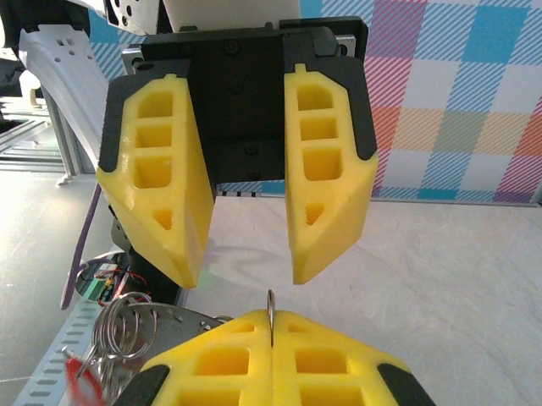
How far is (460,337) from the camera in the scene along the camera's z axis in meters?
0.381

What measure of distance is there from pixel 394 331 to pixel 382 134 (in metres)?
0.413

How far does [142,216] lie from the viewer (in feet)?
0.284

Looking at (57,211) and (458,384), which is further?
(57,211)

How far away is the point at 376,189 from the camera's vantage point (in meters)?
0.735

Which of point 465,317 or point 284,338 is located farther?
point 465,317

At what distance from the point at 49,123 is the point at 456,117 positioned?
1.039m

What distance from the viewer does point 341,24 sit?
0.419 ft

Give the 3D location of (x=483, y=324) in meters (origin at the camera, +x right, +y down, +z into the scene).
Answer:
(0.261, 0.145, 0.398)

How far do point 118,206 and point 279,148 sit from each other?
0.077 m

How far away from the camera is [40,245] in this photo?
486 millimetres

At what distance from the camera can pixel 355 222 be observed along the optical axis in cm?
9.4

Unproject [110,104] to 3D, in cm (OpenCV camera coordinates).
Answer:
(-4.9, -3.2, 10.4)

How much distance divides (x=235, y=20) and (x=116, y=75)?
0.544 m

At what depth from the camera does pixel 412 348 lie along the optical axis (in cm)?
36.5

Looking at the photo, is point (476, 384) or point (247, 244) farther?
point (247, 244)

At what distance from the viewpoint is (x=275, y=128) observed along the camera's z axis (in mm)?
142

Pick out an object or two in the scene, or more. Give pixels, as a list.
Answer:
- grey metal keyring (270,304)
